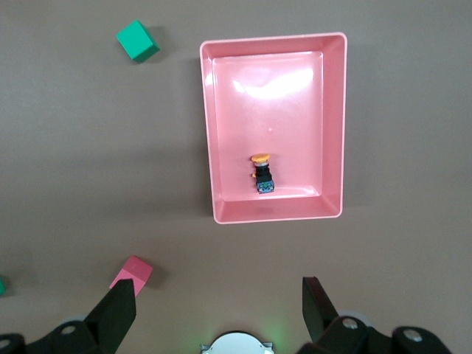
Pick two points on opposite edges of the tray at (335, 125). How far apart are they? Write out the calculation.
True size ≈ 32.4 cm
Opposite edges: (272, 37), (283, 220)
Size in pixels = √((283 - 272)² + (220 - 37)²) = 183 px
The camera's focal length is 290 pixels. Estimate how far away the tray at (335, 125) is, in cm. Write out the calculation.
Depth = focal length × true size / size in pixels = 290 × 32.4 / 183 = 51.3 cm
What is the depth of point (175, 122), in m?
0.591
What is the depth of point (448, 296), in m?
0.693
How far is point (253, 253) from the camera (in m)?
0.667
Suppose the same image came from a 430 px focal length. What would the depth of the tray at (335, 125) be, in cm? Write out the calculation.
Depth = focal length × true size / size in pixels = 430 × 32.4 / 183 = 76.1 cm
